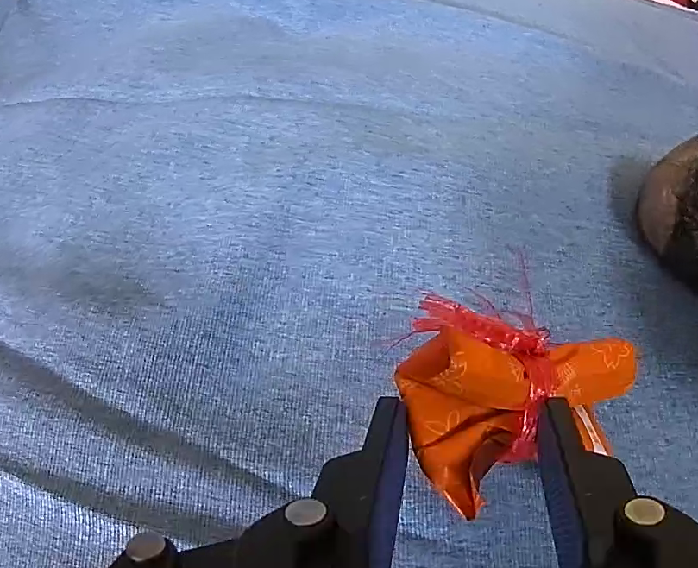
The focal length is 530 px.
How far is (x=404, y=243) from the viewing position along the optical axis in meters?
0.205

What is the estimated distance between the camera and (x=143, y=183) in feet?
0.720

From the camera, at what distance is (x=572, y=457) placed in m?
0.085

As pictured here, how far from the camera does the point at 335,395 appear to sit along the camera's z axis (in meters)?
0.171

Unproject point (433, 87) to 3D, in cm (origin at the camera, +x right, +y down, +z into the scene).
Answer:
(4.3, -10.7, 27.4)

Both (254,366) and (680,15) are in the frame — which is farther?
(680,15)

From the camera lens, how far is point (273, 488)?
0.503 ft

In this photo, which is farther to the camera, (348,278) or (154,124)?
(154,124)

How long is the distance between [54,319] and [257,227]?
88 millimetres

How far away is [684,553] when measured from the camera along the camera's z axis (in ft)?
0.187

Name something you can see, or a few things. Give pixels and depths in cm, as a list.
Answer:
- plain light blue blanket [192, 169]: 22.5 cm
- orange wrapper [477, 402]: 11.5 cm

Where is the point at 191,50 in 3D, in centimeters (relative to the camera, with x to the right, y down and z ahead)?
(-10.1, -13.7, 29.0)

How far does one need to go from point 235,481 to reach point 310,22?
282 mm

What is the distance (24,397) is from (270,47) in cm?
23.5

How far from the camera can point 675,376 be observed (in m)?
0.169

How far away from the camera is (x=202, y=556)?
77mm

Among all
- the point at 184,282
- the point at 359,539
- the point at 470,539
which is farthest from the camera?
the point at 184,282
